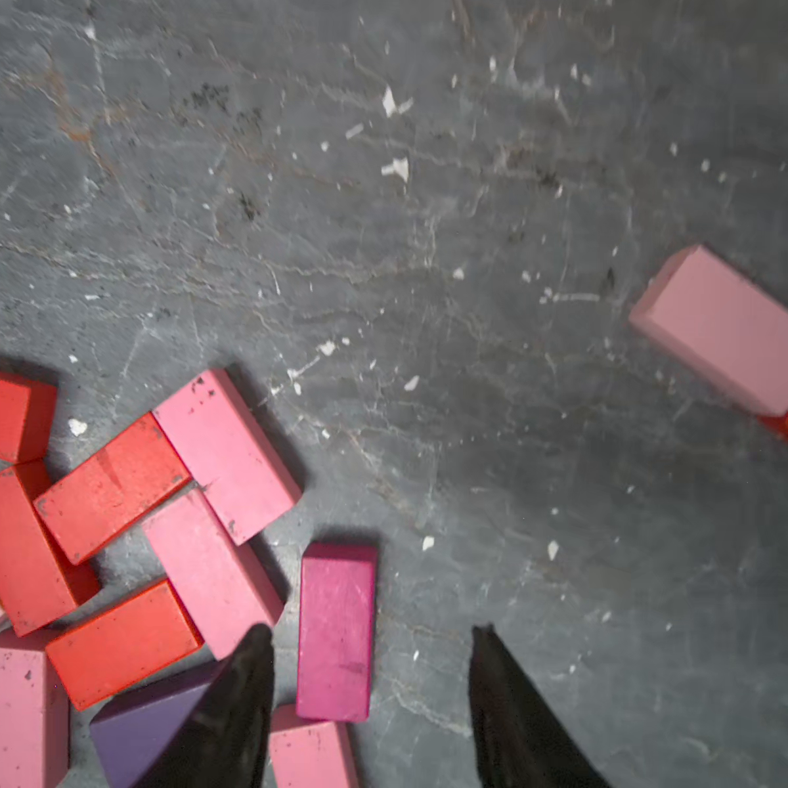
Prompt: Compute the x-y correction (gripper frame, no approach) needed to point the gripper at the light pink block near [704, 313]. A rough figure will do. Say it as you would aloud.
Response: Right twelve centimetres; up four centimetres

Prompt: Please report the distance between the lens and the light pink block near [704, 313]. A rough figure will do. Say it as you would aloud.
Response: Sixteen centimetres

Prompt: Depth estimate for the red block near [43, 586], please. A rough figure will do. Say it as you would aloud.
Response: Eighteen centimetres

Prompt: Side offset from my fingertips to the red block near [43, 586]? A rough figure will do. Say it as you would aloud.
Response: Left fourteen centimetres

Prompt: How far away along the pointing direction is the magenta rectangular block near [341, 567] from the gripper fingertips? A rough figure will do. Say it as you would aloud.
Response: Six centimetres

